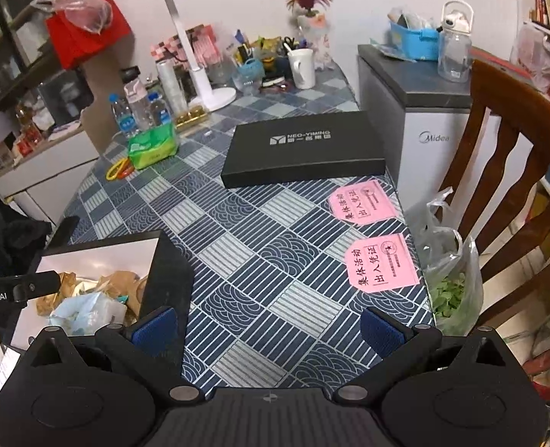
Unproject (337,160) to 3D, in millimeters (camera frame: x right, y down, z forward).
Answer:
(117, -119, 521)

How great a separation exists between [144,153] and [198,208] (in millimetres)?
271

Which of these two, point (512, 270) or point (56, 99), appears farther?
point (512, 270)

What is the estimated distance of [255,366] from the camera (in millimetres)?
339

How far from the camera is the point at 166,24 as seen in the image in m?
0.935

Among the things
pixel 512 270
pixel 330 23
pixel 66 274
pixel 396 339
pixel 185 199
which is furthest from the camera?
pixel 512 270

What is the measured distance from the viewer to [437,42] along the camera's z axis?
701 millimetres

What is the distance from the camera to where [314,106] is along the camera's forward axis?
76.2 centimetres

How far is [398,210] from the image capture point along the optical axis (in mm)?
463

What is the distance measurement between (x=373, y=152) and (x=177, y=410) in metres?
0.546

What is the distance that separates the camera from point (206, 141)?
0.739 meters

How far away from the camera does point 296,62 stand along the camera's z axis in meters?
0.781

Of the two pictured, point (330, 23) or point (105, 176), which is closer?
point (105, 176)

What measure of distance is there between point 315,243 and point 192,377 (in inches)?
10.86

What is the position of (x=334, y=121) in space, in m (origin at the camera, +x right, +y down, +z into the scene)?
(0.135, -0.233, 0.614)

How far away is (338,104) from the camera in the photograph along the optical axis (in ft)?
2.461

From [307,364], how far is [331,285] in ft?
0.394

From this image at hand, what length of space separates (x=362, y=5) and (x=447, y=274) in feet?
3.416

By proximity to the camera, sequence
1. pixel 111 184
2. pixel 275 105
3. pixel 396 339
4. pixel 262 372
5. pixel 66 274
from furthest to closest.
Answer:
pixel 275 105, pixel 111 184, pixel 66 274, pixel 262 372, pixel 396 339

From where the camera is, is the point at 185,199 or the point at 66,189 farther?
the point at 66,189

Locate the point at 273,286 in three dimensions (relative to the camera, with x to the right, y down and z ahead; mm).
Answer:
(-3, 92, 416)

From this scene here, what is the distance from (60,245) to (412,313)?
77.2cm

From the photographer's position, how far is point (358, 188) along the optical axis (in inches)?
20.28
